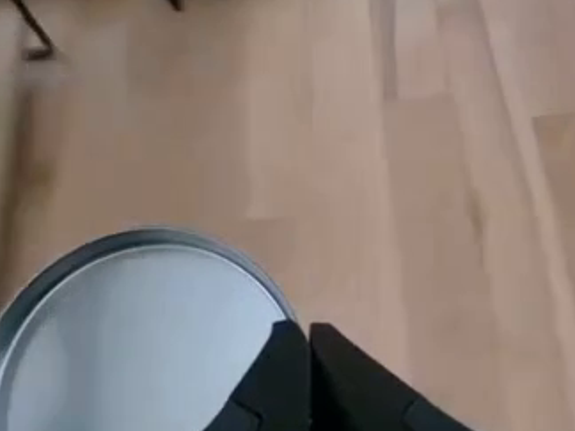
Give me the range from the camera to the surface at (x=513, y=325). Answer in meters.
Approximately 0.332 m.
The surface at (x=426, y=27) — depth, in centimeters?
Its depth is about 43.3 cm.
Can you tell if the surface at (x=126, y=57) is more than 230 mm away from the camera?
Yes
